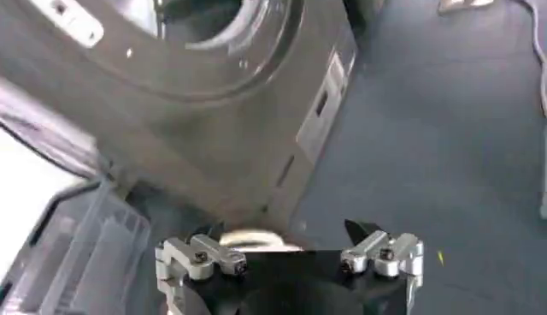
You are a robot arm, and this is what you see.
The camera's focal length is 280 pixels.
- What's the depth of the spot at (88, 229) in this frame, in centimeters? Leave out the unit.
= 66.1
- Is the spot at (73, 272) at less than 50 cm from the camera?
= no
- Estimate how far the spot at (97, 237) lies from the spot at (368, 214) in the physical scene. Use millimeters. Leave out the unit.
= 636
